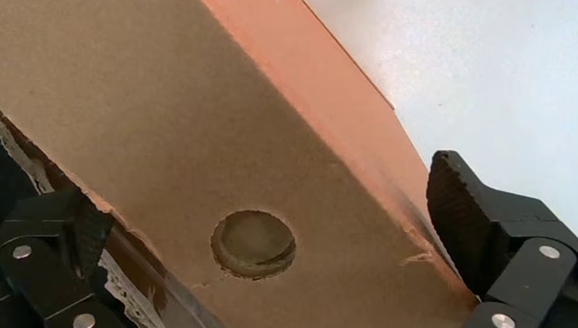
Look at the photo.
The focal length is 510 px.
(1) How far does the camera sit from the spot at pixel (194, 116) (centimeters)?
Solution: 10.7 cm
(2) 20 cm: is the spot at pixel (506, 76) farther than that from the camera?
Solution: yes
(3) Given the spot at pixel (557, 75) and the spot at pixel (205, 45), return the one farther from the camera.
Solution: the spot at pixel (557, 75)
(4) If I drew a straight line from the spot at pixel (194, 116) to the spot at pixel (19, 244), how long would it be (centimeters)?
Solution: 4.8 cm
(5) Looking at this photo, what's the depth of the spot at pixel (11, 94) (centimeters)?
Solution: 10.4 cm
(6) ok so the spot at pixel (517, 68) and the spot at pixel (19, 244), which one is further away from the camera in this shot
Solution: the spot at pixel (517, 68)
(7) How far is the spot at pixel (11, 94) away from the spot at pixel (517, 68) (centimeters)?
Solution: 30.5 cm
